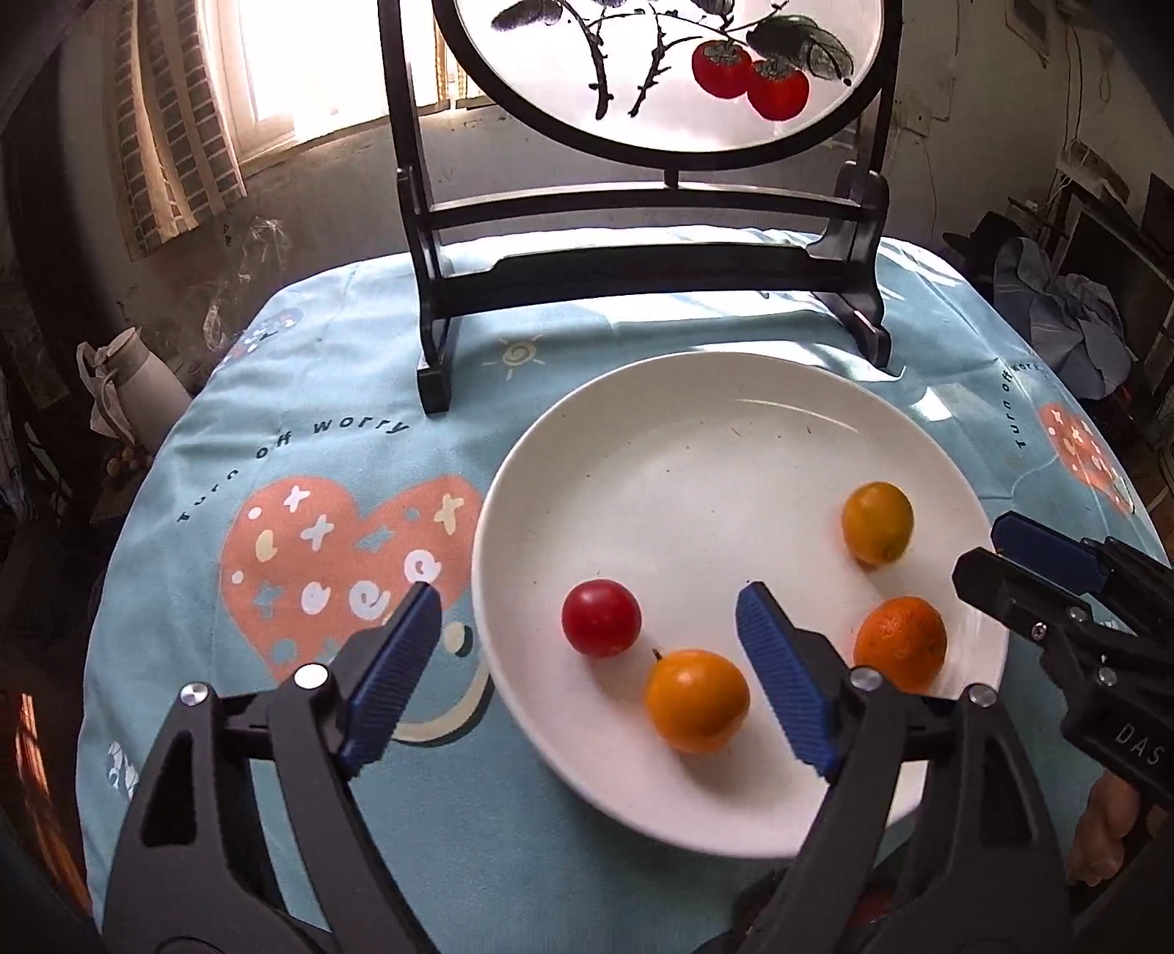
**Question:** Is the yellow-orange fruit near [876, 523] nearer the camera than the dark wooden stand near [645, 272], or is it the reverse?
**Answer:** The nearer one is the yellow-orange fruit.

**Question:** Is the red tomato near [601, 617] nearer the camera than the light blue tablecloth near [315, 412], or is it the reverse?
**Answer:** The nearer one is the red tomato.

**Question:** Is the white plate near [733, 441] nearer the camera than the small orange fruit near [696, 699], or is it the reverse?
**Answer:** The nearer one is the small orange fruit.

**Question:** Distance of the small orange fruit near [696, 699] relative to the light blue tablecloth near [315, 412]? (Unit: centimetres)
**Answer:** 29.2 cm or so.

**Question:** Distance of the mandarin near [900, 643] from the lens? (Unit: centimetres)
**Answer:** The depth is 13.0 cm.

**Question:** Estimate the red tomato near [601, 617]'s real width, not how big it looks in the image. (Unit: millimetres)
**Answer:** That'd be about 30 mm.

